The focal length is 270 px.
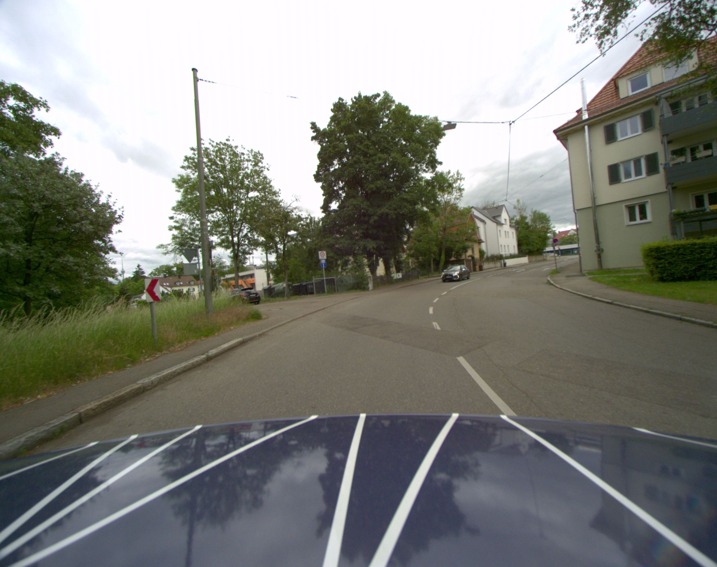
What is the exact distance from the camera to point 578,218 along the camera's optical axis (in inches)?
810

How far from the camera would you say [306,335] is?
7.36 meters

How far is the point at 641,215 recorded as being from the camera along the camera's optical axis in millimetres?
20011

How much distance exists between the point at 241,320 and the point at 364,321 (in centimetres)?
407

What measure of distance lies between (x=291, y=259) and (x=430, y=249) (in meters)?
19.2

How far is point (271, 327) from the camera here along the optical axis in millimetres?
8553

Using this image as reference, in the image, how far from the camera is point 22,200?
873 centimetres

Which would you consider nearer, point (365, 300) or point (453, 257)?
point (365, 300)

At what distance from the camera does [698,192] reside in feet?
52.7

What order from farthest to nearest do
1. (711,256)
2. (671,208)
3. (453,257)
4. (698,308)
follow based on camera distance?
(453,257) > (671,208) > (711,256) > (698,308)

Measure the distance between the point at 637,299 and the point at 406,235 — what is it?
1543cm

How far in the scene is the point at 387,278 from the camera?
984 inches

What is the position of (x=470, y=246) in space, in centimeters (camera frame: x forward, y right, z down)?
(3881, 1621, -533)

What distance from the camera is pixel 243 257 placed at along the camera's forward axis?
102 ft

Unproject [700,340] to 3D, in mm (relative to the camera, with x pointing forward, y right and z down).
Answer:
(5540, 7092, 1170)

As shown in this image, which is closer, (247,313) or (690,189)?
(247,313)

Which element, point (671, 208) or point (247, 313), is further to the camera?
point (671, 208)

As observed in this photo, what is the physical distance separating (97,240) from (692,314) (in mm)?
19320

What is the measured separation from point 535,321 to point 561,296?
6517 mm

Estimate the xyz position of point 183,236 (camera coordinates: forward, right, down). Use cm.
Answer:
(3237, -2043, -554)

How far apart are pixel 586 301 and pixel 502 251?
47.0 metres

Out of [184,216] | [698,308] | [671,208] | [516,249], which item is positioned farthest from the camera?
[516,249]

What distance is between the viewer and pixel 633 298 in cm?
1023
